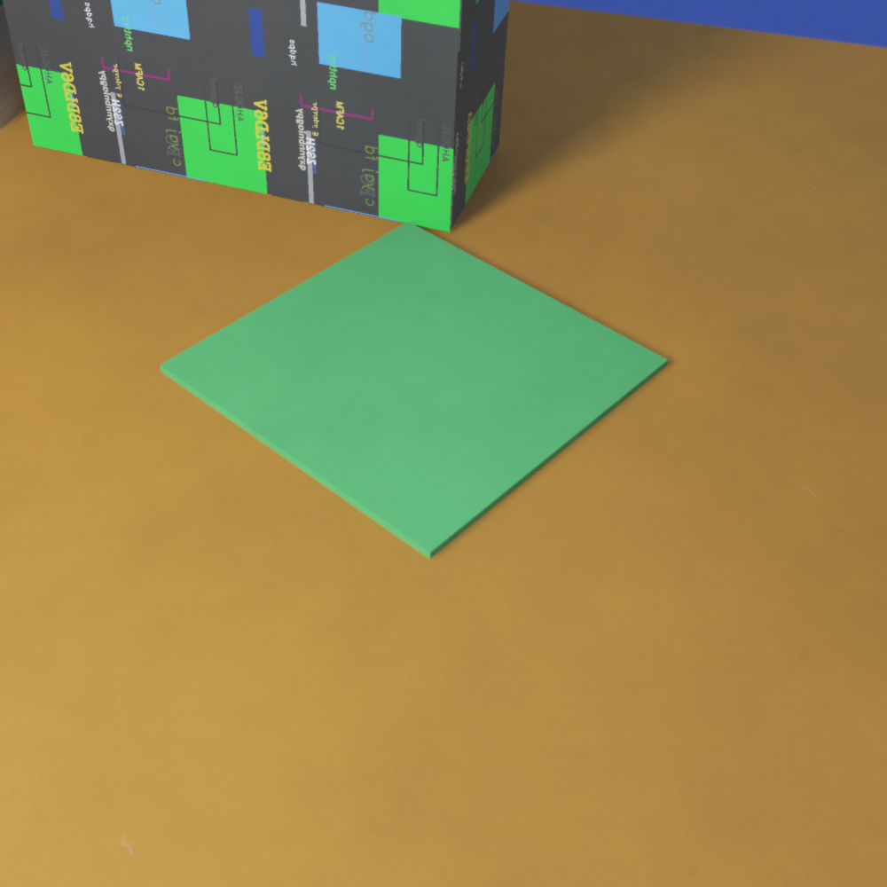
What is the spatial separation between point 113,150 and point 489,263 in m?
0.144

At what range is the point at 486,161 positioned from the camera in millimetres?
447

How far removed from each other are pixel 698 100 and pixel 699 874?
333 millimetres

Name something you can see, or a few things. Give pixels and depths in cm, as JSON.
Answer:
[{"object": "tile", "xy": [416, 381], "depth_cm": 35.8}]

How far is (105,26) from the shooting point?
1.336 feet

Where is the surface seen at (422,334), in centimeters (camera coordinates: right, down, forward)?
(-0.6, -3.3, 37.4)

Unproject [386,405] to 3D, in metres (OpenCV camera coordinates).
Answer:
(-0.016, -0.011, 0.350)

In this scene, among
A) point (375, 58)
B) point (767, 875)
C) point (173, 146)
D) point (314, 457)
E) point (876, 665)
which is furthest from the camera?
point (173, 146)

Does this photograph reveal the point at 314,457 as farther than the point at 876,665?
Yes

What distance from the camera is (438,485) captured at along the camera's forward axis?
1.075 ft

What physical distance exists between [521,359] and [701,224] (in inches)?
4.06

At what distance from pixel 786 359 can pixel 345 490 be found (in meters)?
0.144

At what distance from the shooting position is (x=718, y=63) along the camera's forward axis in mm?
519

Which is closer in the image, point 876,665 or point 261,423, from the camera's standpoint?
point 876,665

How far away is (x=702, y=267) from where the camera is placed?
41.0cm

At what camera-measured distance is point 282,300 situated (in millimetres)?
384

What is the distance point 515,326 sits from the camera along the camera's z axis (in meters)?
0.379

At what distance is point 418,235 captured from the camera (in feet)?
1.355
